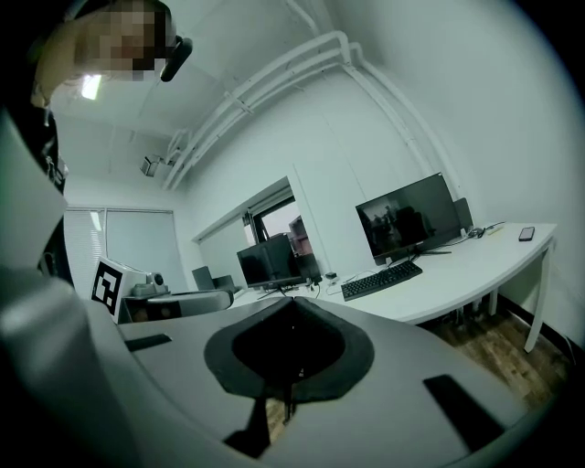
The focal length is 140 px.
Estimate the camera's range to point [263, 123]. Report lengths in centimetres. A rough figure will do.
149 centimetres.
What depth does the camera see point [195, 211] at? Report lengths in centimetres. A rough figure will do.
220 centimetres.
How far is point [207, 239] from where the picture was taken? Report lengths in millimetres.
2249 millimetres.
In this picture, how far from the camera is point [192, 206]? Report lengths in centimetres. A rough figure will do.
225 centimetres.
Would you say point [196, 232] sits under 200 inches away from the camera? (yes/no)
Yes.
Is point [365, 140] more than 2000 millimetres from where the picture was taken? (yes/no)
No.
